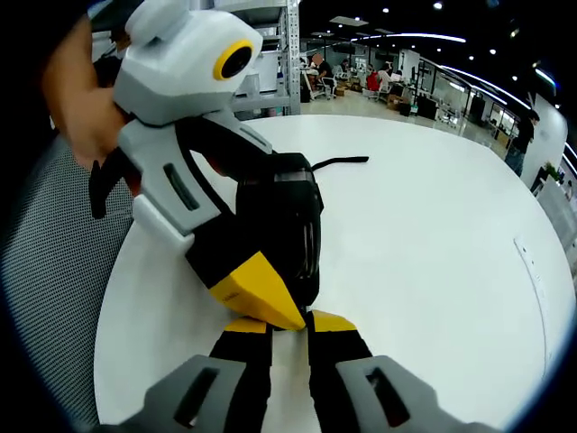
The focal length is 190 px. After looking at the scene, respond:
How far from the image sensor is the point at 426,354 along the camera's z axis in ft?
0.286

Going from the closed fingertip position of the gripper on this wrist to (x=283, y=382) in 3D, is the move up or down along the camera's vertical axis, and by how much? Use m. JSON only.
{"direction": "down", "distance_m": 0.038}

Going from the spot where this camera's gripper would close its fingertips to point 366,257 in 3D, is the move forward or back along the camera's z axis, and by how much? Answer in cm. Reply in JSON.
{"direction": "forward", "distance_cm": 2.4}

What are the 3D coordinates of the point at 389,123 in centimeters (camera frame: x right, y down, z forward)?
(26.0, -26.4, 40.6)

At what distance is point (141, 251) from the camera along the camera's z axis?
0.160 meters

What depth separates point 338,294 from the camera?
13.0 cm

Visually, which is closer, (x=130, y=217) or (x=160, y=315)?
(x=160, y=315)

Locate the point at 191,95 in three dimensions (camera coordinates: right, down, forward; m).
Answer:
(-0.052, -0.066, 0.072)

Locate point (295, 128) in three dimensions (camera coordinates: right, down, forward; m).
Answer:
(0.007, -0.190, 0.351)

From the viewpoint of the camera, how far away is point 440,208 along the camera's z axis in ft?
0.612

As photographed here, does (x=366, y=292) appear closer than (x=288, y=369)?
No

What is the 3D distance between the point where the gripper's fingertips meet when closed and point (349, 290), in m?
0.041

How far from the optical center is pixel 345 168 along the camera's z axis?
242 millimetres

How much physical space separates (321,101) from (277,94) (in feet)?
10.423

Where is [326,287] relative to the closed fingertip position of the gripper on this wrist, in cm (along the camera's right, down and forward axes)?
(2.2, -1.4, 0.9)

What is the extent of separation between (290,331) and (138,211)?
11.3 cm

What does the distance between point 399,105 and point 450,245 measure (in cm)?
432.6

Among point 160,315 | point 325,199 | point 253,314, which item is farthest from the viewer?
point 325,199

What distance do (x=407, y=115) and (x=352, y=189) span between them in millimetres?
4253

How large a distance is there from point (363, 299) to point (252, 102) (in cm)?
93.7

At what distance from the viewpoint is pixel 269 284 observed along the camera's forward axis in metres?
0.080

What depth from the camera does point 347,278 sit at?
0.454 feet

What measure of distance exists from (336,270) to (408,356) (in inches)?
3.60

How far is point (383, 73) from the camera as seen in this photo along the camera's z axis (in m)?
2.970

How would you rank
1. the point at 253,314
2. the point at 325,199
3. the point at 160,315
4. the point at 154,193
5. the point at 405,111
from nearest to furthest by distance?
the point at 154,193, the point at 253,314, the point at 160,315, the point at 325,199, the point at 405,111

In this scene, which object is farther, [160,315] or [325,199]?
[325,199]

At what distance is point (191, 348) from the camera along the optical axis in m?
0.101
